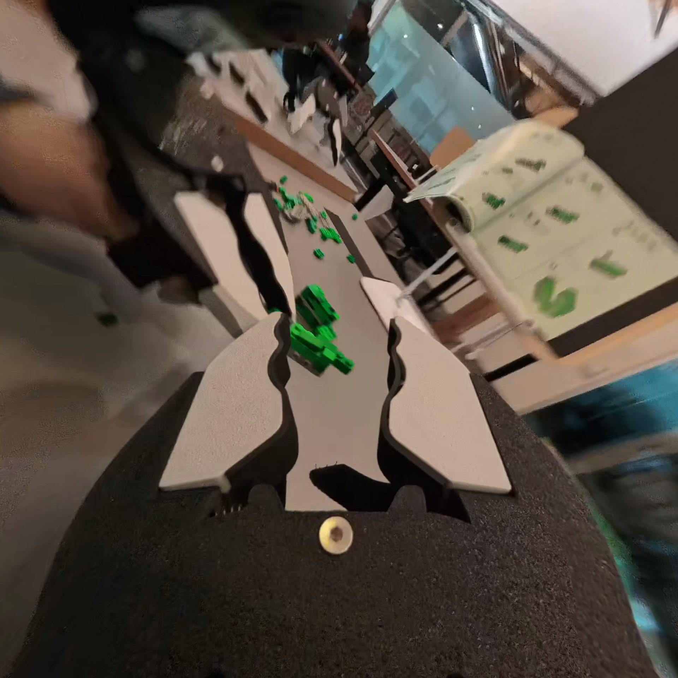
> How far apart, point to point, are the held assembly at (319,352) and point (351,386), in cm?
15.5
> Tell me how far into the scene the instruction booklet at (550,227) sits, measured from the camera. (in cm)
40.2
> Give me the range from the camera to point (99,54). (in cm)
10.2
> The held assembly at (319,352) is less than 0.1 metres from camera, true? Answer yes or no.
No.
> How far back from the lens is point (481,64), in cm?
383.0
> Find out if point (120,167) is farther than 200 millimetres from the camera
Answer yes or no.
No.
